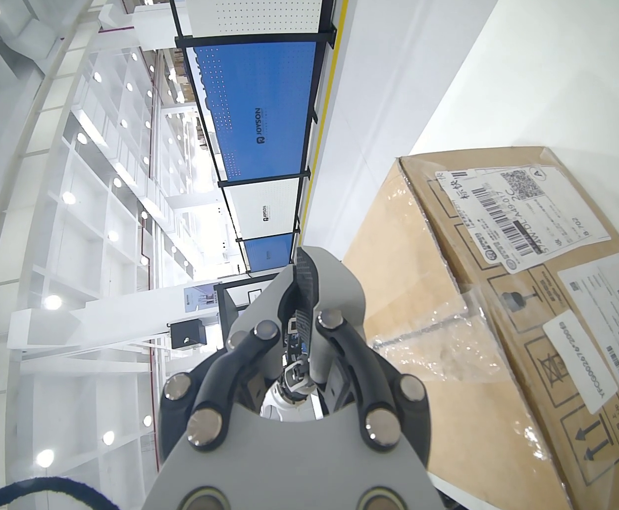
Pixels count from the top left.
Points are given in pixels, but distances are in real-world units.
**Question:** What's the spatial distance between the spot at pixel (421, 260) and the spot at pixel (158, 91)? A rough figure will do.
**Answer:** 7.3 m

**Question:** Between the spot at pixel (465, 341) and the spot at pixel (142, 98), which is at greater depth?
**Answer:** the spot at pixel (142, 98)

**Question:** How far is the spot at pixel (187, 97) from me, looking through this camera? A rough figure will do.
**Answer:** 5.5 m

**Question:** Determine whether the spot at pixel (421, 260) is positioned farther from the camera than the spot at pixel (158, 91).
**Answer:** nope

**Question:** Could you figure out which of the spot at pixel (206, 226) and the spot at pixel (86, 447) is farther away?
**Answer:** the spot at pixel (206, 226)

